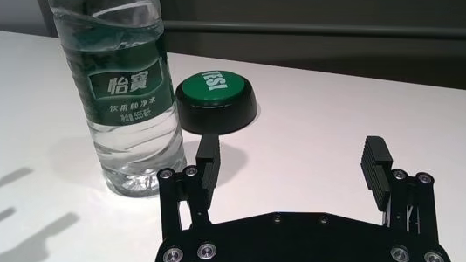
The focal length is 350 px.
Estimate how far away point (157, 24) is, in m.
0.209
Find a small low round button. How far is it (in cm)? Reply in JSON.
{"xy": [216, 99], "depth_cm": 31.4}
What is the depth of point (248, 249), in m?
0.100
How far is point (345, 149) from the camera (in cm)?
30.7
